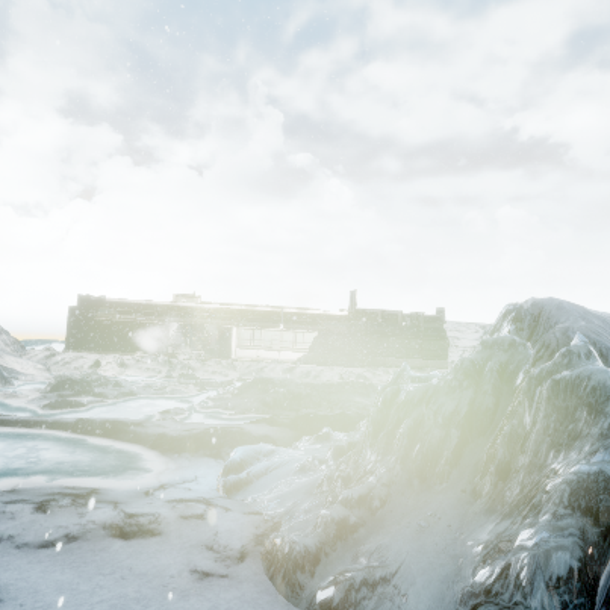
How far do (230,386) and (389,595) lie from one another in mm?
26001

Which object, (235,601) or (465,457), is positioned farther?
(465,457)

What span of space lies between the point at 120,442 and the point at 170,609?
10300mm

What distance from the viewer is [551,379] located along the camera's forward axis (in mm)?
7225

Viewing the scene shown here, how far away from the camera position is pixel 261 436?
648 inches

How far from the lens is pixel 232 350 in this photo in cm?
4071

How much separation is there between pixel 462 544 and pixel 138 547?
5617 millimetres

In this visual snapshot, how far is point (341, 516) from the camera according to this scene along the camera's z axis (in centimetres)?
792

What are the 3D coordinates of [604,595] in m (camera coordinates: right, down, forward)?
(3.17, 3.11, 5.24)

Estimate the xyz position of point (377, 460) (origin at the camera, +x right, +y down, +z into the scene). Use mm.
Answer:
(1332, 2952, 9038)

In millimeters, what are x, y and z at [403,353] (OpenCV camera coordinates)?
(8241, 4315, 41688)

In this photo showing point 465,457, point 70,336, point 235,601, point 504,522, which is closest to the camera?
point 504,522

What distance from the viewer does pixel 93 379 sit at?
2606 centimetres

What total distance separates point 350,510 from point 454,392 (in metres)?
2.94

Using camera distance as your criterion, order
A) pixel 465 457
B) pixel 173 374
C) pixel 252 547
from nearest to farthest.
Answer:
pixel 465 457 < pixel 252 547 < pixel 173 374

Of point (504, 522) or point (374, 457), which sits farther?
point (374, 457)

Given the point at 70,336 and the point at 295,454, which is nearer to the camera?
the point at 295,454

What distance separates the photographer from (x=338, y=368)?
40.1 m

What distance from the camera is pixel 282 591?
24.8 ft

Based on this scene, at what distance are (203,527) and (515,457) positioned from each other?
5.93 meters

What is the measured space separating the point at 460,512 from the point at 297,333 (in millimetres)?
33791

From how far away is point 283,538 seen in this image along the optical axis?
8.18 meters

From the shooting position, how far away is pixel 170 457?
14.8 meters
